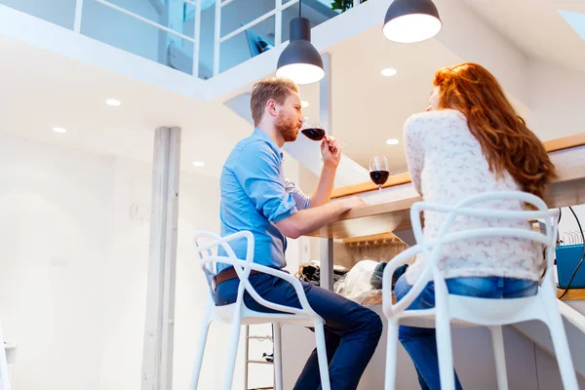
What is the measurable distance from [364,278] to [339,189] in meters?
0.41

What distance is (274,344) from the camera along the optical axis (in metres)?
1.80

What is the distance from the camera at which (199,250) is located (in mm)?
1626

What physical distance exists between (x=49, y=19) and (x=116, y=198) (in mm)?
1788

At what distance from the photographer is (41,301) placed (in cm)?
498

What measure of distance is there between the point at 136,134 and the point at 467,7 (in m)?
3.06

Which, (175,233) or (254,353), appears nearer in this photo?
(175,233)

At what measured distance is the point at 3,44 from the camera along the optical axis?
3500 mm

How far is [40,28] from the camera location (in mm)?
3572

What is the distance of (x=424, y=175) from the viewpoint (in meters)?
1.30

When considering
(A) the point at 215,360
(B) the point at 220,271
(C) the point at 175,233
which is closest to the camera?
(B) the point at 220,271

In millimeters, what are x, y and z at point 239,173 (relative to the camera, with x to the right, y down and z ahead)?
(-155, -64, 1607)

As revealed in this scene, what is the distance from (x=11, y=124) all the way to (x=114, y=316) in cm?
203

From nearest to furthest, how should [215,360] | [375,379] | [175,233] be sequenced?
[375,379] < [175,233] < [215,360]

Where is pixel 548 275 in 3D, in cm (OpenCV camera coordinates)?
(53, 17, 114)

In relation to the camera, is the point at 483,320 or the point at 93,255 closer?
the point at 483,320

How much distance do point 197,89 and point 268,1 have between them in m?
2.47

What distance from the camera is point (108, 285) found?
17.8 ft

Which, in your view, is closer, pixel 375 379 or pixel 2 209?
pixel 375 379

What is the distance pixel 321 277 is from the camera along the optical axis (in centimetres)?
239

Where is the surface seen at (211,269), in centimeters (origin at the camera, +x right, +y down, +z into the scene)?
(-26, 24, 175)

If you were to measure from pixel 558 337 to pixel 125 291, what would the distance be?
500 centimetres

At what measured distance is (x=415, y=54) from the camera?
3682mm
